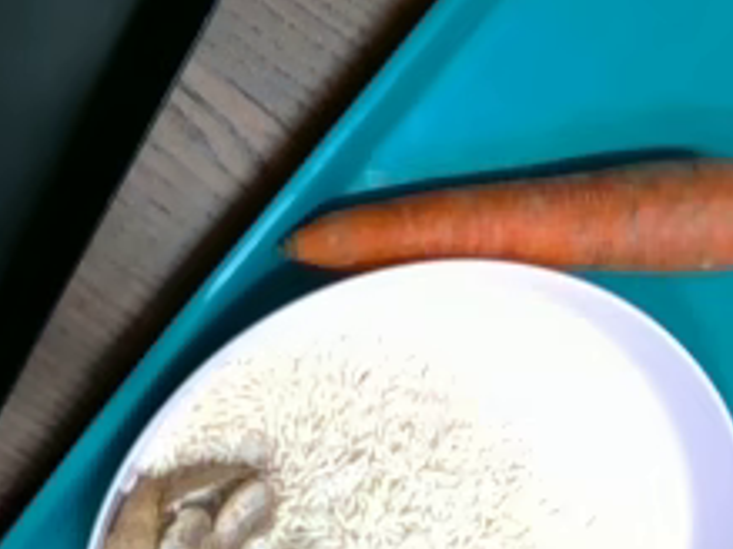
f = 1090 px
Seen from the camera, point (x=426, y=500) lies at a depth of 11.6 inches.
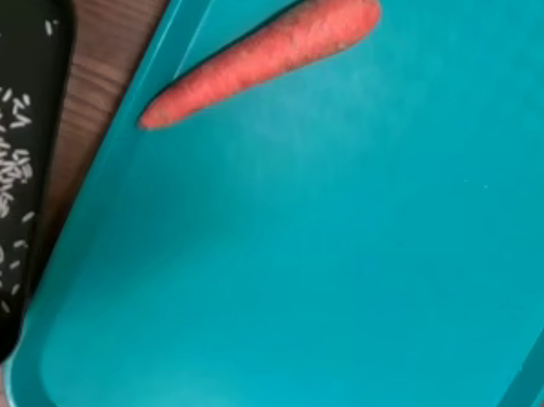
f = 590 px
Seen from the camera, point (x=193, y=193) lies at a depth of 12.2 inches.
